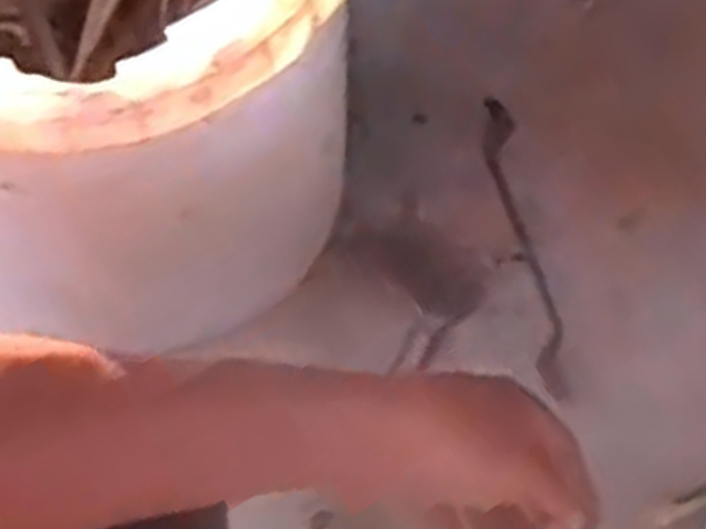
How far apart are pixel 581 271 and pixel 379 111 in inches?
7.50

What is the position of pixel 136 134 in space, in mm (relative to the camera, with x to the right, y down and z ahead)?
(-94, -57, 559)

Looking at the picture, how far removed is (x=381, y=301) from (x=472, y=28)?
0.789 ft

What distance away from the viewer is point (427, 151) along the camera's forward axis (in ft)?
3.00

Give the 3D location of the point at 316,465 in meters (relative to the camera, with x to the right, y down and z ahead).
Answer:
(-0.015, 0.084, 0.539)

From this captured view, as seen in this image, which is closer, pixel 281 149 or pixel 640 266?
pixel 281 149

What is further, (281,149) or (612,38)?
(612,38)

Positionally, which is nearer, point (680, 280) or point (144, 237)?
point (144, 237)

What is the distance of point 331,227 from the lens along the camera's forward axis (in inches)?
34.35

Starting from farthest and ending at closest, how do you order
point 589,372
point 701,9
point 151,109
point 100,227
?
point 701,9
point 589,372
point 100,227
point 151,109

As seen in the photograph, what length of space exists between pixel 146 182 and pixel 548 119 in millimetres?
363

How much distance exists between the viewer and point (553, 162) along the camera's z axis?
0.91 metres

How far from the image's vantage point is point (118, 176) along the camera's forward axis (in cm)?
66.5

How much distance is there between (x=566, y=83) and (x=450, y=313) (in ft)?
0.68

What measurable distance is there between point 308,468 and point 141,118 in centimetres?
16.7

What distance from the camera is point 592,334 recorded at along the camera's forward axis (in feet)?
2.75

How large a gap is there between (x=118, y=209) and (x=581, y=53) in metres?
0.42

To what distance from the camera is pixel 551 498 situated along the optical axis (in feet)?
1.93

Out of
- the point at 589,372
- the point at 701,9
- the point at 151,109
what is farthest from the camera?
the point at 701,9

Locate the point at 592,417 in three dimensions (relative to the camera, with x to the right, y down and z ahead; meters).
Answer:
(0.155, 0.099, 0.815)

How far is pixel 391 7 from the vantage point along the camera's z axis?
98.2cm

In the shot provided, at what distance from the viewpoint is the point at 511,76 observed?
0.94m

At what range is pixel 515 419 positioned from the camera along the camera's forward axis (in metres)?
0.58
